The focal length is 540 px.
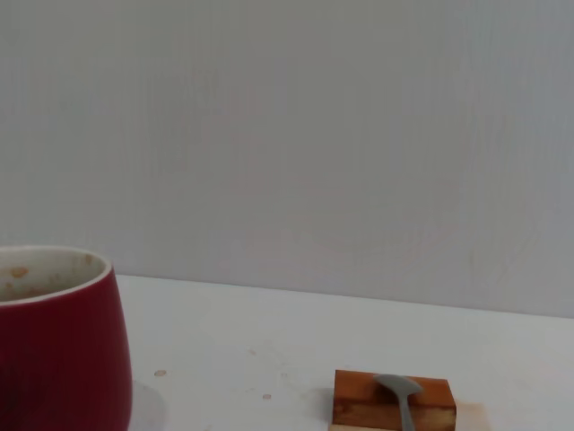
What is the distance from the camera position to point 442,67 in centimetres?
39.2

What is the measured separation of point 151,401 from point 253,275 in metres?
0.183

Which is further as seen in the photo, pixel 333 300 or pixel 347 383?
pixel 333 300

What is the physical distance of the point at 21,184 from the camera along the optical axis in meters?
0.472

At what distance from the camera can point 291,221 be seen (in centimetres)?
44.3

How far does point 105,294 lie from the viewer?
0.224m

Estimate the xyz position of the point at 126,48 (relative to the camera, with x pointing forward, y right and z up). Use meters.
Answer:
(0.423, -0.129, 0.130)

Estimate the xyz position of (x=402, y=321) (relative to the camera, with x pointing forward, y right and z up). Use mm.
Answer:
(409, 82, -79)

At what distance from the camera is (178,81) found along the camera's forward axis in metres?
0.424

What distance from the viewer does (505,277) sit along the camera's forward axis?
429 mm

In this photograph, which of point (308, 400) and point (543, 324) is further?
point (543, 324)

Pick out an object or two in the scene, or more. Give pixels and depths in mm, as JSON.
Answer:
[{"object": "cup", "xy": [58, 341], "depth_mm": 202}, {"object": "orange-brown block", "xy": [393, 400], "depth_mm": 278}]

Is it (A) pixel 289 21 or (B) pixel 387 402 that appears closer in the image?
(B) pixel 387 402

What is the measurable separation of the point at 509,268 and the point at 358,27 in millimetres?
217

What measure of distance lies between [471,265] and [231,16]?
264 mm

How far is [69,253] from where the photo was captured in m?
0.259

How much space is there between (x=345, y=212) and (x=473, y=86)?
13.2 centimetres

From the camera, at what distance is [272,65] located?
410 mm
